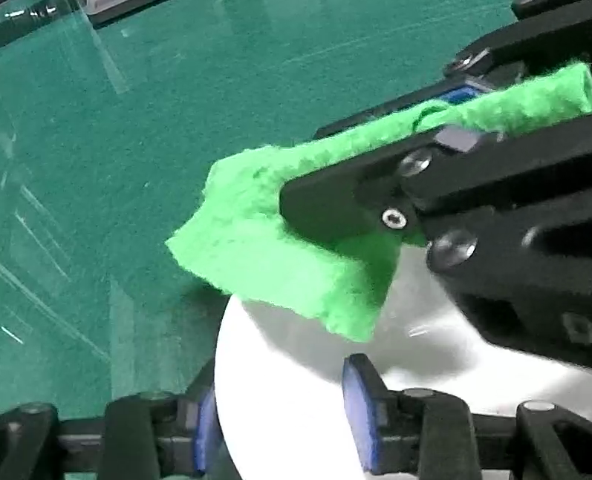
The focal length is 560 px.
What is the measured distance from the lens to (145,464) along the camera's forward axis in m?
0.079

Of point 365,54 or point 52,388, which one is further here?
point 365,54

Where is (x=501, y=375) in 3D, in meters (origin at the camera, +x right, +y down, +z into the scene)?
(0.062, 0.041, 0.155)

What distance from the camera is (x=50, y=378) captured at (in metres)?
0.211

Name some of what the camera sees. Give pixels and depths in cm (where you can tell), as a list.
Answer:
- white bowl [566, 394]
- folded green cloth [284, 245]: 14.0 cm
- green glass-topped table [105, 142]

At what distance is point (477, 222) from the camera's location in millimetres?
75

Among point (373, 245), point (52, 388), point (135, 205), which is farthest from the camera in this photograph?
point (135, 205)

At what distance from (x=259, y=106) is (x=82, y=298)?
0.129 metres

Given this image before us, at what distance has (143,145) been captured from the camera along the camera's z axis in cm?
28.1

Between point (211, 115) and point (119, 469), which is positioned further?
point (211, 115)

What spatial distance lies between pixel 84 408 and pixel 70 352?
0.028 m

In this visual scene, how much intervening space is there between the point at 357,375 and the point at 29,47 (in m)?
0.408

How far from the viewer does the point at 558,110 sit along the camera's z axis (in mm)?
91

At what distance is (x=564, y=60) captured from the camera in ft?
0.344

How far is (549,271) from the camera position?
61 mm

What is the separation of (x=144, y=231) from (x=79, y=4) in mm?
292

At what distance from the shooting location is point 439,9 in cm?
29.1

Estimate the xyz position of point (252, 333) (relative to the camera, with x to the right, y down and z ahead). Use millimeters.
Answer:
(-12, 25, 147)
